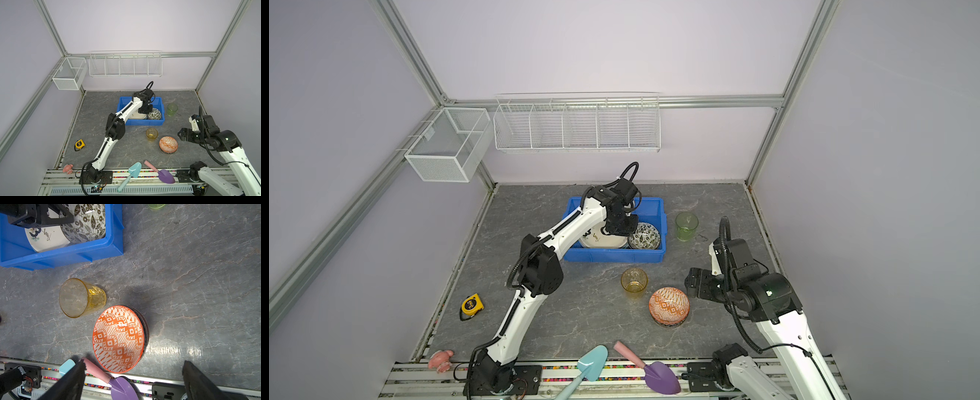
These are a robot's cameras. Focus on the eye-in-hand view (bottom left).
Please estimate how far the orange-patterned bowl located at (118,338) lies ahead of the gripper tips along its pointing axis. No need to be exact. 14 centimetres
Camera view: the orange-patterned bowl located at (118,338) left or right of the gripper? Left
